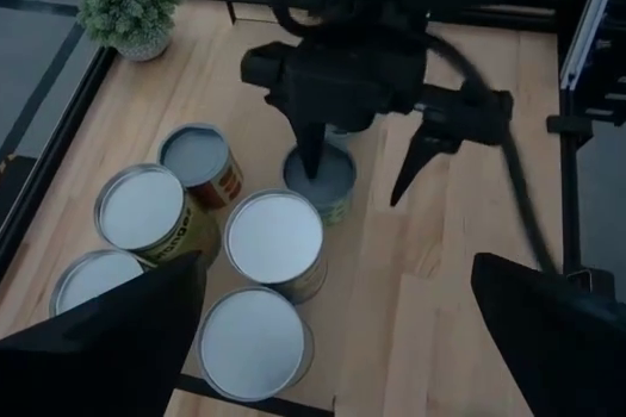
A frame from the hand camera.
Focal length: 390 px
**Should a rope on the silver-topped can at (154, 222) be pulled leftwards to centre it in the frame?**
no

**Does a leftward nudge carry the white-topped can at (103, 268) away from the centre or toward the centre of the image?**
away from the centre

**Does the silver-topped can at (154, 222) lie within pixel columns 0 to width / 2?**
yes

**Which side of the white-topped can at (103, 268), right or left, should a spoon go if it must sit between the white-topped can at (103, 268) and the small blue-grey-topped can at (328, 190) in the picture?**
right

